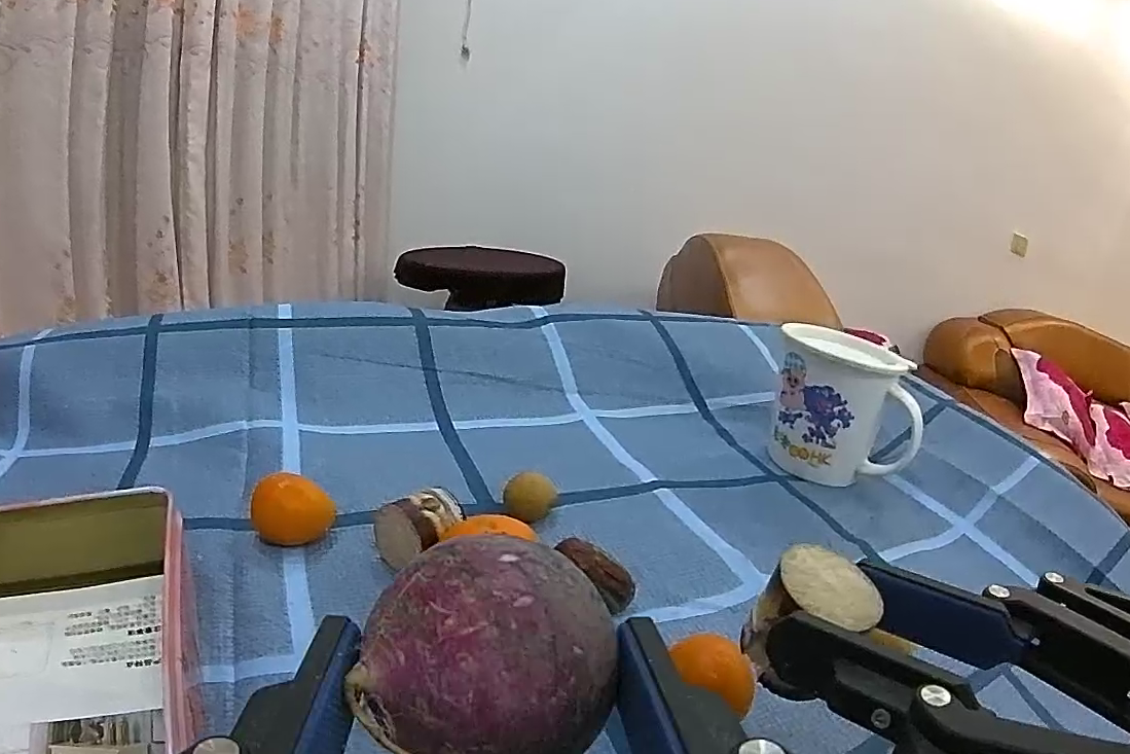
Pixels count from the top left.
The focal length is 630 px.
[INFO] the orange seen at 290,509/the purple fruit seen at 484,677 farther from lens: The orange.
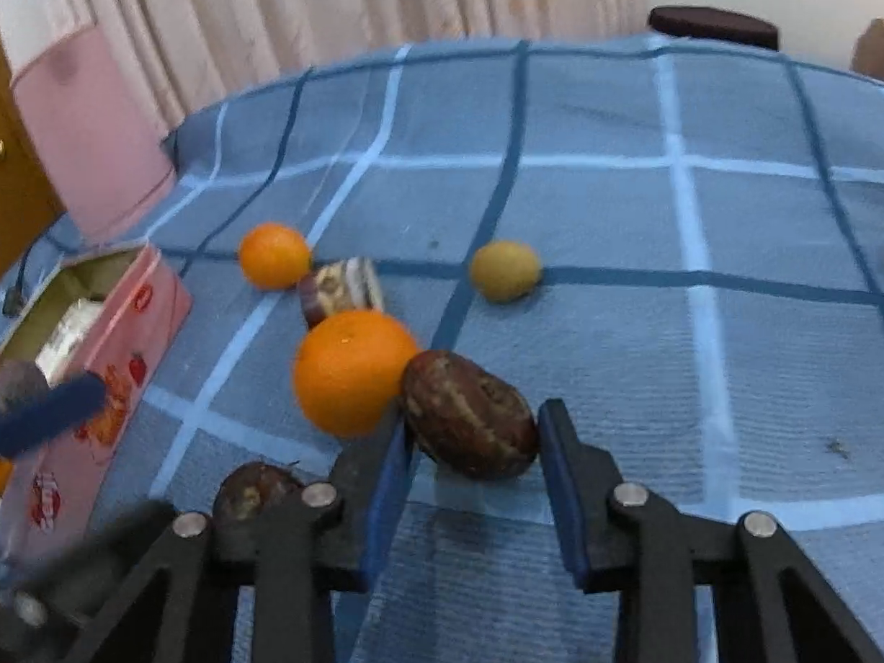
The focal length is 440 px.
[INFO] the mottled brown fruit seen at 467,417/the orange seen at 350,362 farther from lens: The orange.
